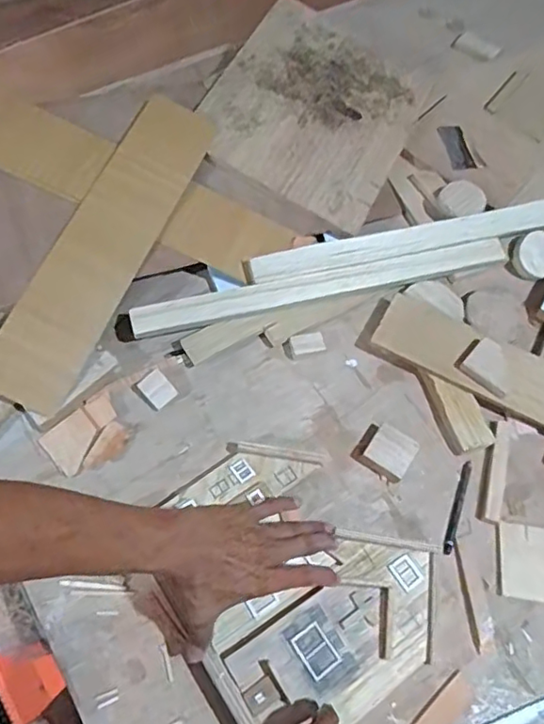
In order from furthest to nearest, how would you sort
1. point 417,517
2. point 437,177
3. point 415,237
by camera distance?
point 437,177 > point 415,237 > point 417,517

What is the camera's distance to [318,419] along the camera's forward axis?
0.694m

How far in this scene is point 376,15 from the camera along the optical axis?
3.246ft

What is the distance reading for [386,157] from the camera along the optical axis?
82.5 cm

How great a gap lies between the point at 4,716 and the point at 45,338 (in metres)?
0.902

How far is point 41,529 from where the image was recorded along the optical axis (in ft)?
1.253

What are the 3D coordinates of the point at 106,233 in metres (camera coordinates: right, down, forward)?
(-0.204, -0.158, 0.709)

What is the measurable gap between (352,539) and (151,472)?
0.235 metres

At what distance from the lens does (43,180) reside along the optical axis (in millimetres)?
737

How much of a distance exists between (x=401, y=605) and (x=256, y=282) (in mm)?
403

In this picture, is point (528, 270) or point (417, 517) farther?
point (528, 270)

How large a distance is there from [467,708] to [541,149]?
76.4 cm

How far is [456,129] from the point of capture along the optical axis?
35.06 inches

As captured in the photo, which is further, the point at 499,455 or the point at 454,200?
the point at 454,200

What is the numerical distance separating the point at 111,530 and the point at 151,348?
348 millimetres

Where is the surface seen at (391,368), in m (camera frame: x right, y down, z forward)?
(0.150, 0.008, 0.730)

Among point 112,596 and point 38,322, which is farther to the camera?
point 38,322

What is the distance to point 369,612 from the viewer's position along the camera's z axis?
0.566 meters

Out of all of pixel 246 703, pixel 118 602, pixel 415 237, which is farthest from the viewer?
pixel 415 237

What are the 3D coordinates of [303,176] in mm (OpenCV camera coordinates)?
(43, -253, 784)

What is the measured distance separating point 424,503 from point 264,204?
1.391ft

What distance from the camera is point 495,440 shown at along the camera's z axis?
26.85 inches

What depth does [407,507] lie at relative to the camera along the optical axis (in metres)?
0.655
